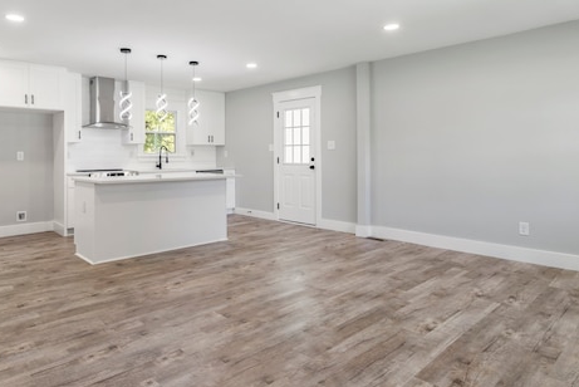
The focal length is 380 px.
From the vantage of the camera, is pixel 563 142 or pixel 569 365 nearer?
pixel 569 365

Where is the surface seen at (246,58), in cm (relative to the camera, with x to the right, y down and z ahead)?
(-60, -185, 514)

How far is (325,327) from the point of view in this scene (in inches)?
108

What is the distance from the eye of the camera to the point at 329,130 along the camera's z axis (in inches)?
245

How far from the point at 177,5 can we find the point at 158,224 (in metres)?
2.48

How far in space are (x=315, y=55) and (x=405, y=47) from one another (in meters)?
1.11

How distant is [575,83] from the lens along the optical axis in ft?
13.9

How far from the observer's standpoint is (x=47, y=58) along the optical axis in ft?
15.5

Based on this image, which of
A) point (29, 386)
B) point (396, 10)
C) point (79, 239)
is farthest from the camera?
point (79, 239)

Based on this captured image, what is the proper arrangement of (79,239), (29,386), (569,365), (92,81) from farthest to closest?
1. (92,81)
2. (79,239)
3. (569,365)
4. (29,386)

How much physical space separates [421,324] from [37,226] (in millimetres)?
5582

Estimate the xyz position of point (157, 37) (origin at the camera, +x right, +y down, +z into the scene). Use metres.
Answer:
(-1.47, -1.74, 4.05)

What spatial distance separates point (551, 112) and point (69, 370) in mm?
4953

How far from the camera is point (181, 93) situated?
7191 millimetres

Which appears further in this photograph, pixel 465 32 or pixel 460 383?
pixel 465 32

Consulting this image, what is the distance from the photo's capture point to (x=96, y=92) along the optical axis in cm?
574

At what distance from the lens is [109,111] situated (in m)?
5.84

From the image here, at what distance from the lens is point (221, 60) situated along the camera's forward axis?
520cm

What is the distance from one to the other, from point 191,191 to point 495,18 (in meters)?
3.82

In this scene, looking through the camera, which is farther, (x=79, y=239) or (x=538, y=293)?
(x=79, y=239)

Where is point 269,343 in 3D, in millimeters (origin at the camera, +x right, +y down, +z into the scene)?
(-140, 945, 2469)

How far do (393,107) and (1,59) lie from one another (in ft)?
17.6

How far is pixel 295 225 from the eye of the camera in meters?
6.61
